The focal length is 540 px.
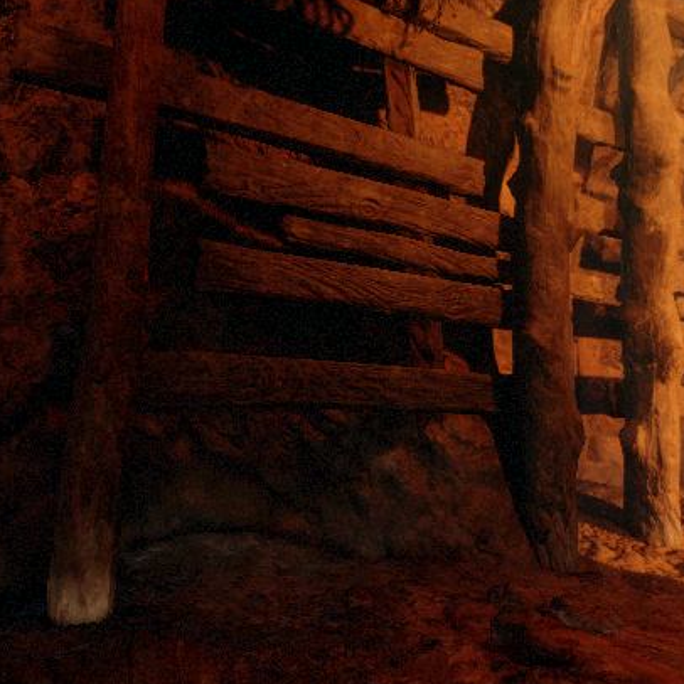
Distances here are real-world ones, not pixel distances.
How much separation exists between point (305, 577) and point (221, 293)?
144 centimetres

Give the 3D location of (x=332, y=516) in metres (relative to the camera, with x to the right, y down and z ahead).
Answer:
(-0.07, 1.01, 3.25)

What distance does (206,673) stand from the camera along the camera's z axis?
153 centimetres

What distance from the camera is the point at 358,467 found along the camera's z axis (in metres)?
3.28

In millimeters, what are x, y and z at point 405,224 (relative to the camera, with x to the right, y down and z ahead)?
(349, -684, 3126)

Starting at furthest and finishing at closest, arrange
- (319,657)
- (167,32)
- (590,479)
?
(590,479)
(167,32)
(319,657)

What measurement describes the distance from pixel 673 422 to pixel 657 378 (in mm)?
301

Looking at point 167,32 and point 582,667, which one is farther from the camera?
point 167,32

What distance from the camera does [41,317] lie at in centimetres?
248

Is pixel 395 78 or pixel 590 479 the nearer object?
pixel 395 78

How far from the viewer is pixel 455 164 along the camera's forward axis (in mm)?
3324

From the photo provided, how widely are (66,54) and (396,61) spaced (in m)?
1.91

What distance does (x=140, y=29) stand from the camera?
2117 millimetres

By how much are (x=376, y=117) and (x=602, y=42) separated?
2300 mm

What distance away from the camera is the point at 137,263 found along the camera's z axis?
2097 mm

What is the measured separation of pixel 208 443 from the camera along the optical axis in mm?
3044

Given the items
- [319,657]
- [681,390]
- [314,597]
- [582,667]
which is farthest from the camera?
[681,390]

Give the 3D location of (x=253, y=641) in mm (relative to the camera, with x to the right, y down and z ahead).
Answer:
(-342, 1106, 2063)

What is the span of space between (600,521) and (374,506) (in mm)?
1956

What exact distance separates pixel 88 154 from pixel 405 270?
1845 mm

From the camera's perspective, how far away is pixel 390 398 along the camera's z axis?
302 centimetres

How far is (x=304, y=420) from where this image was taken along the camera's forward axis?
3324 mm

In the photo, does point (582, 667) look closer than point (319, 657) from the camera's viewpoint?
Yes
